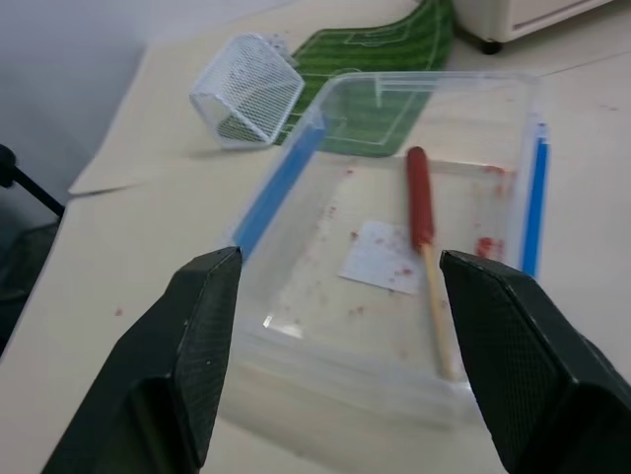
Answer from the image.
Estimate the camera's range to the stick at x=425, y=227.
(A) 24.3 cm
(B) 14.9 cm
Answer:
(A) 24.3 cm
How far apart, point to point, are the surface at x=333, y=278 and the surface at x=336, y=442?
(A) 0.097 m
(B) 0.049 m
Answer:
(A) 0.097 m
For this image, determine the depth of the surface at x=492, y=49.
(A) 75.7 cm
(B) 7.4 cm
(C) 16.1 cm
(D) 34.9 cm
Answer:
(D) 34.9 cm
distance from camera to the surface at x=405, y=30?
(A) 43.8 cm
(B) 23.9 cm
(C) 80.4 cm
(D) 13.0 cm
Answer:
(A) 43.8 cm
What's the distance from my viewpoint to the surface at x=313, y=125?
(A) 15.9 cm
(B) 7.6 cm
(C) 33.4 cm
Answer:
(C) 33.4 cm
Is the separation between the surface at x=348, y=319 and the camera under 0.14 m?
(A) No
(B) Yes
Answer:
(A) No
